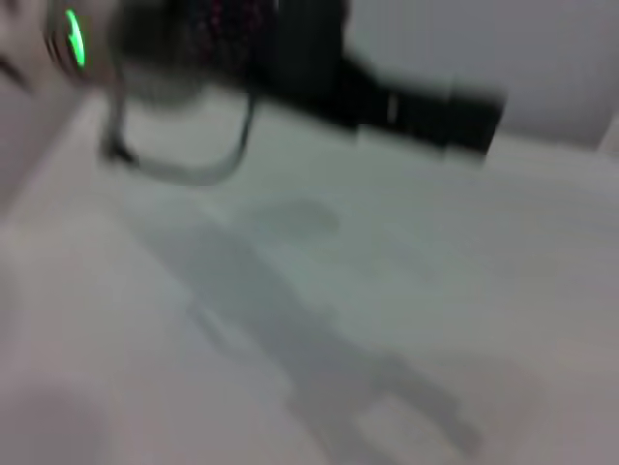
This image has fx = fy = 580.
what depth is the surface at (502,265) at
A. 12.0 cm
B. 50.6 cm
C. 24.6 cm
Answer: B
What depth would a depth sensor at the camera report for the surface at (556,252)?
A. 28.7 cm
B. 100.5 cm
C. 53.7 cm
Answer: C
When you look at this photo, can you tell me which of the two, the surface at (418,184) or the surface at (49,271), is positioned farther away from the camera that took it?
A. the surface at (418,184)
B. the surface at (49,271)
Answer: A
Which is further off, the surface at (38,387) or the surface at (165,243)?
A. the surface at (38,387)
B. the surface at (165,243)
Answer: B
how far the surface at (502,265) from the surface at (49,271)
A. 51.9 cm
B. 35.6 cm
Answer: B
